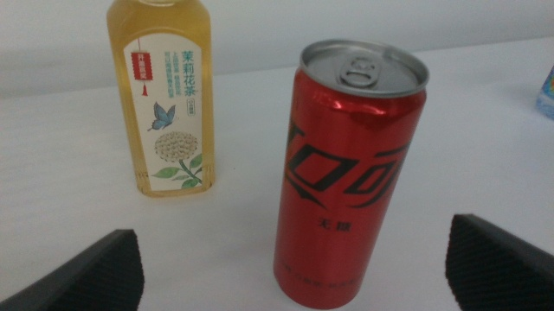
Input: Follow the gripper's pointing line: does it get within 0.9 inches of the red aluminium soda can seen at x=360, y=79?
[A] Yes
[B] No
Output: B
Input: With respect to the gripper, is the juice bottle seen at x=158, y=28 located on the left or on the right?
[A] left
[B] right
Output: A
Input: Homework: in the wrist camera image, how far above or below the gripper axis is the juice bottle seen at x=158, y=28?
[A] 2.2 inches down
[B] 2.2 inches up
Output: B
Input: Tool tip moves 4.8 inches along its heading. Still short of the red aluminium soda can afterwards?
[A] Yes
[B] No
Output: B
